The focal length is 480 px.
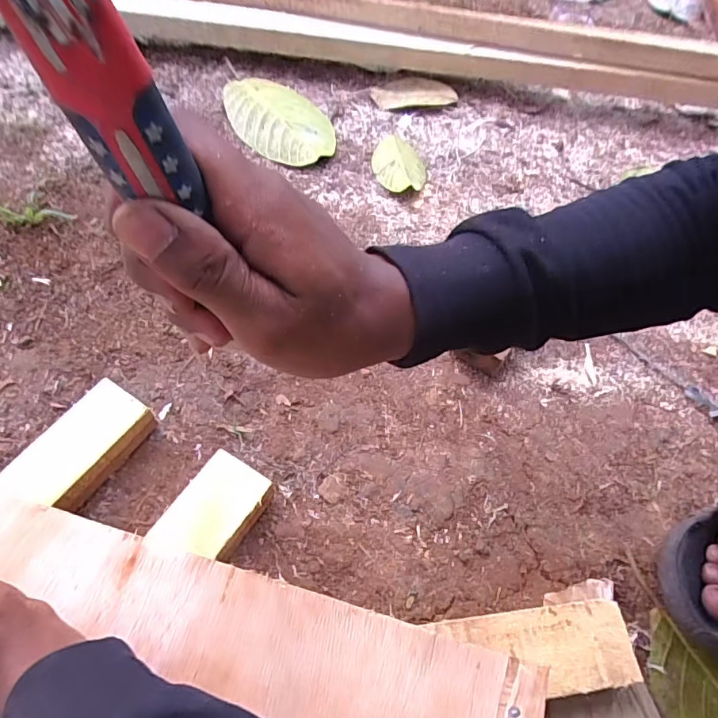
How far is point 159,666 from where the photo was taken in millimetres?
284

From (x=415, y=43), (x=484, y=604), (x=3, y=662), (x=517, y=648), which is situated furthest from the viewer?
(x=415, y=43)

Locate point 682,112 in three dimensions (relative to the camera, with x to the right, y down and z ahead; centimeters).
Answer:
(55.1, -42.0, 82.1)

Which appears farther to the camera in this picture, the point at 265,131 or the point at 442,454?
the point at 265,131

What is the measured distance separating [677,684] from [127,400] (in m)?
0.510

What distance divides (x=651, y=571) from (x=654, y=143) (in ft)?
2.179

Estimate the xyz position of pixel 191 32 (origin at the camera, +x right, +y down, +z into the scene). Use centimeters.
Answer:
(-27.1, -52.8, 78.0)

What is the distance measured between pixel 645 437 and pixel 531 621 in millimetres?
232

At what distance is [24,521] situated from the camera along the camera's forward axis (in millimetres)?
314

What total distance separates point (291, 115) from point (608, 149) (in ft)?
1.611

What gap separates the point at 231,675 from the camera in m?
0.283

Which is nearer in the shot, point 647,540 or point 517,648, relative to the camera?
point 517,648

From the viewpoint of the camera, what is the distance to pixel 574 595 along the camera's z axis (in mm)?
407

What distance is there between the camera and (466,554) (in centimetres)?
42.1

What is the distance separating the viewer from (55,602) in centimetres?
29.3

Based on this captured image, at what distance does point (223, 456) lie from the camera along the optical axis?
16.50 inches

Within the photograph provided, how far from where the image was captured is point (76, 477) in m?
0.399

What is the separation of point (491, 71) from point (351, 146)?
282mm

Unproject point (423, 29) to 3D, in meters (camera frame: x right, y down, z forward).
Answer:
(0.102, -0.519, 0.760)

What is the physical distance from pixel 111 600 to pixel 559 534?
1.179ft

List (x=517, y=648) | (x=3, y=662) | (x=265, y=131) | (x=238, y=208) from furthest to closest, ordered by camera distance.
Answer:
(x=265, y=131) → (x=517, y=648) → (x=3, y=662) → (x=238, y=208)

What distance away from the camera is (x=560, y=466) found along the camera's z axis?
466 millimetres

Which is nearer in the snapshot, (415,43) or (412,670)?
(412,670)
